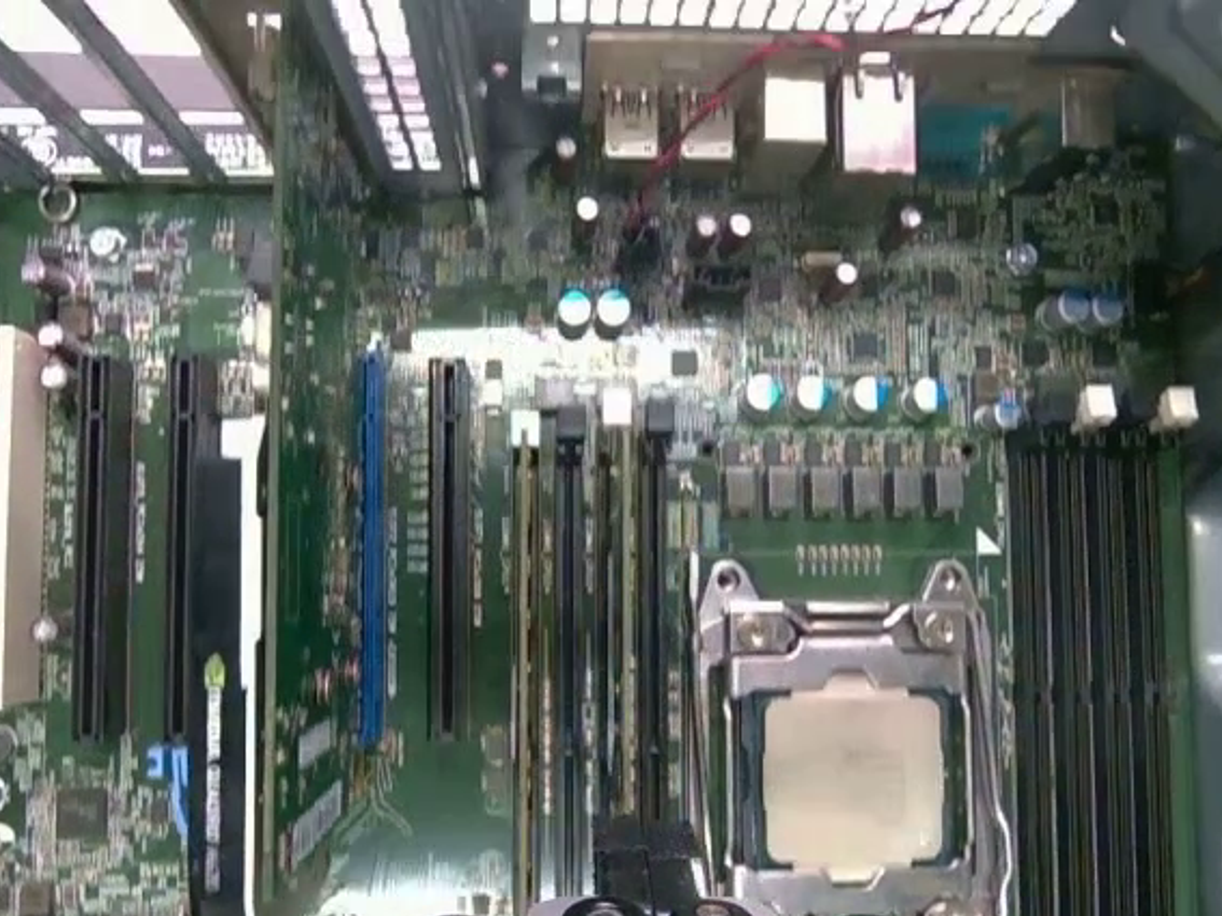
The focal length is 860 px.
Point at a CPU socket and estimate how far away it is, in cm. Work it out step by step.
Position in the image: (856, 748)
Edges: (699, 753), (994, 749)
Size in pixels = √((994 - 699)² + (753 - 749)²) = 295 px
Actual size ≈ 7.2 cm
Distance from the camera = focal length · actual size / size in pixels = 860 · 7.2 / 295 = 21.0 cm
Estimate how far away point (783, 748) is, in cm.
20.2
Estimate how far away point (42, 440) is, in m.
0.200
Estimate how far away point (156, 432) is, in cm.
20.5
